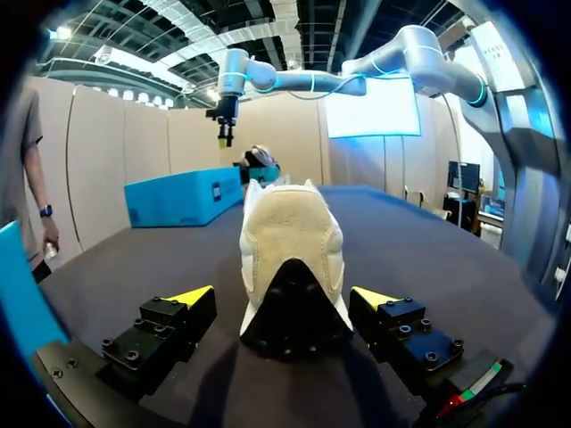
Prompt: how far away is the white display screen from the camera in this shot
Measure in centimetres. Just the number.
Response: 137.4

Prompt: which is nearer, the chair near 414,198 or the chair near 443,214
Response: chair near 443,214

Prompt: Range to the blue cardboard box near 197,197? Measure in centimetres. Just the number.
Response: 42.8

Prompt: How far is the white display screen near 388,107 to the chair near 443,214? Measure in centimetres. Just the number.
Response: 123.2

